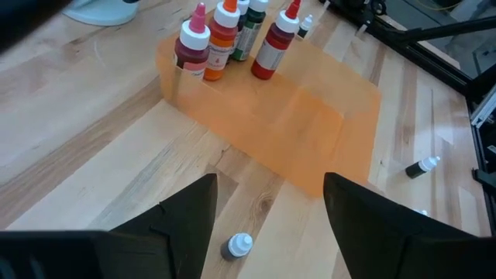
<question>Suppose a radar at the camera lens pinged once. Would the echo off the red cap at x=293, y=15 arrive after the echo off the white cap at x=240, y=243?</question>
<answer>yes</answer>
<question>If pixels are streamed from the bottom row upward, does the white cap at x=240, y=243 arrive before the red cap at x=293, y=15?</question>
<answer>yes</answer>
